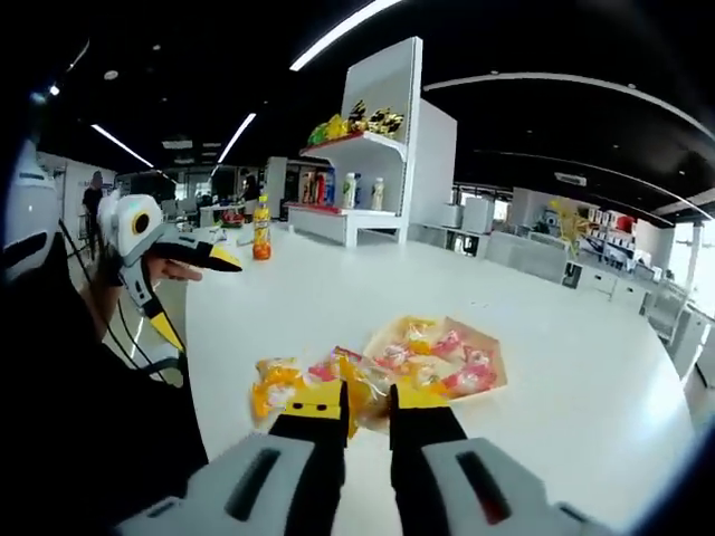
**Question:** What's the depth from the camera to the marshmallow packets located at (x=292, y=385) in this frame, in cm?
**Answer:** Roughly 23.2 cm.

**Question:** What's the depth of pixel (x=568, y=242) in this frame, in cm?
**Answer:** Roughly 157.5 cm.

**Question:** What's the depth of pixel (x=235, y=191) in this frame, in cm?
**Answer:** Roughly 596.7 cm.

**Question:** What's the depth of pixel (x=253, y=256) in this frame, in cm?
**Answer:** Roughly 80.3 cm.

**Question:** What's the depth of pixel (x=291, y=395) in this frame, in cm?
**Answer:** Roughly 22.0 cm.

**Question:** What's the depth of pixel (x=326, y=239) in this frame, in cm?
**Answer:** Roughly 121.1 cm.

